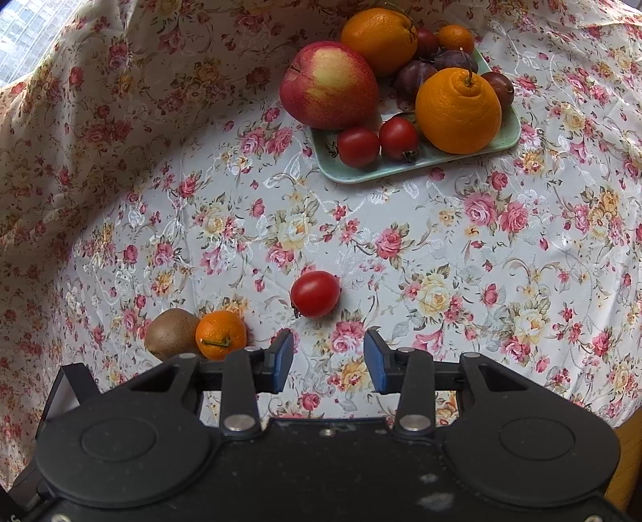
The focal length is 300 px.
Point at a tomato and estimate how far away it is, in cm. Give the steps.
Location: (315, 293)
Edge pixels: (289, 294), (340, 294)
Apparent size = 340 - 289 = 51 px
Real size: about 3.7 cm
Distance from the camera = focal length * real size / apparent size = 300 * 3.7 / 51 = 21.8 cm
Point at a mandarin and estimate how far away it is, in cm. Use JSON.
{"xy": [221, 336], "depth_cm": 21.6}
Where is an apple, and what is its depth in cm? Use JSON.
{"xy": [329, 84], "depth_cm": 17.9}
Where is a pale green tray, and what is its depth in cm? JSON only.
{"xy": [402, 168], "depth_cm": 22.1}
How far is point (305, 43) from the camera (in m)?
0.231
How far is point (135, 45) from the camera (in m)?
0.163
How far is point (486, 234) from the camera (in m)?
0.212
